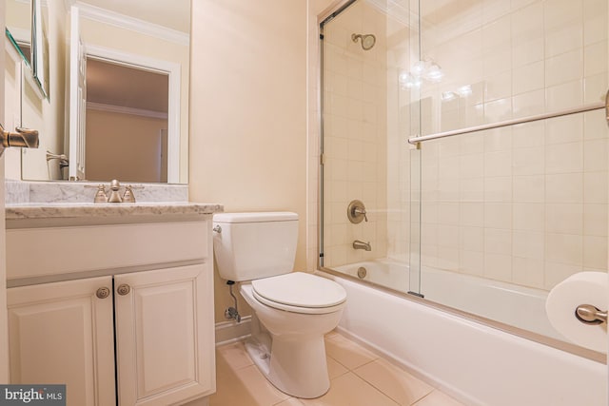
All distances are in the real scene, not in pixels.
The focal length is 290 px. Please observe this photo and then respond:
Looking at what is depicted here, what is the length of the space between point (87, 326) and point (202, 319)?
309 millimetres

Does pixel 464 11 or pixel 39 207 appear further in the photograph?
pixel 464 11

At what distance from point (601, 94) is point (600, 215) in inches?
21.1

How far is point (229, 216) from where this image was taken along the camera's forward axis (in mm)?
1398

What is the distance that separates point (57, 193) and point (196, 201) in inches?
21.8

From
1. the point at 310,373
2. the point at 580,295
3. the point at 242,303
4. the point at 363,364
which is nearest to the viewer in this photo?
the point at 580,295

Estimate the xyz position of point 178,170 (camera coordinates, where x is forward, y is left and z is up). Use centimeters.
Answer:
(146, 63, 16)

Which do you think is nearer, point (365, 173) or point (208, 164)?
point (208, 164)

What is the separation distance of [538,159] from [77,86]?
2241 mm

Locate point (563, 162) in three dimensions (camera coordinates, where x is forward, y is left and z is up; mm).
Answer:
(1438, -1281, 202)

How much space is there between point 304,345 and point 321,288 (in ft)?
0.77

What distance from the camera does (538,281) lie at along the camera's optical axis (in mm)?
1495

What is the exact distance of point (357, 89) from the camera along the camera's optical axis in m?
1.95

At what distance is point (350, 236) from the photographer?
194cm

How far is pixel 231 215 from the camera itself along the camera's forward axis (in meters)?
1.42

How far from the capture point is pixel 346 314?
5.49 ft

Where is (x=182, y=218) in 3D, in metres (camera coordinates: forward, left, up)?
(0.94, 0.39, -0.05)

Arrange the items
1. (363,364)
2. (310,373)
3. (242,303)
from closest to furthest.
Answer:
(310,373) → (363,364) → (242,303)

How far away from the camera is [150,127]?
4.65 ft

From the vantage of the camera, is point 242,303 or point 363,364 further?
point 242,303

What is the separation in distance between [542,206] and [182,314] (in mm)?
1748

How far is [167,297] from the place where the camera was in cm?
90

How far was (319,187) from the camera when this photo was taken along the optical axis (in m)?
1.96
